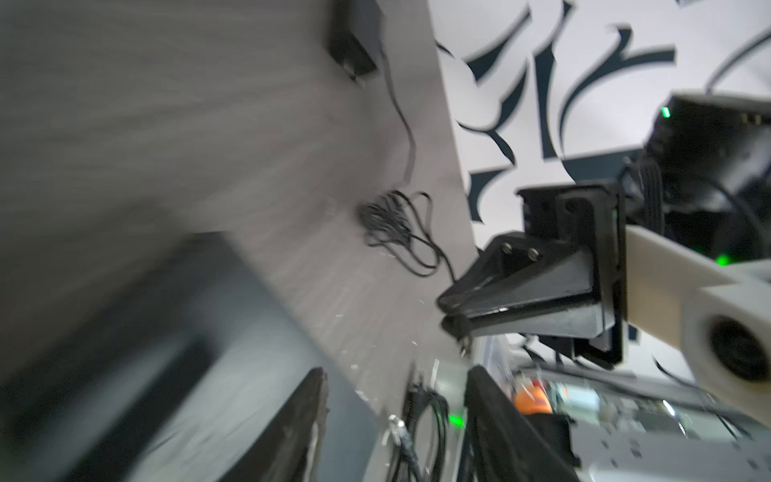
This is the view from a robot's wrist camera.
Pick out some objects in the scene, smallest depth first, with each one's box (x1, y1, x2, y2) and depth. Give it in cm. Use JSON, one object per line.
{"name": "coiled black cable", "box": [617, 154, 666, 235], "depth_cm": 16.9}
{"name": "coiled black cable", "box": [356, 190, 457, 283], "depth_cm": 25.2}
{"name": "coiled black cable", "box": [390, 383, 449, 482], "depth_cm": 27.3}

